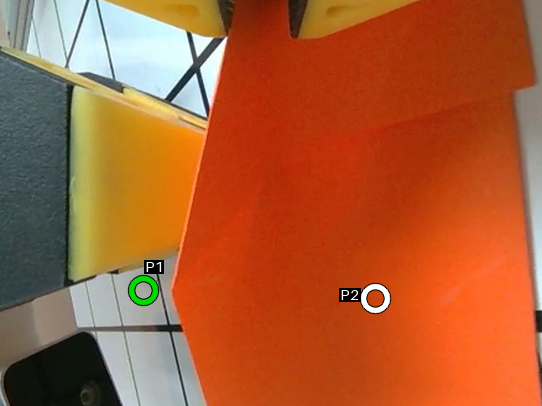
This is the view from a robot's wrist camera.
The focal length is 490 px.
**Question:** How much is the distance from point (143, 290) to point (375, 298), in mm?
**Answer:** 194 millimetres

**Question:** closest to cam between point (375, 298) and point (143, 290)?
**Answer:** Point (375, 298)

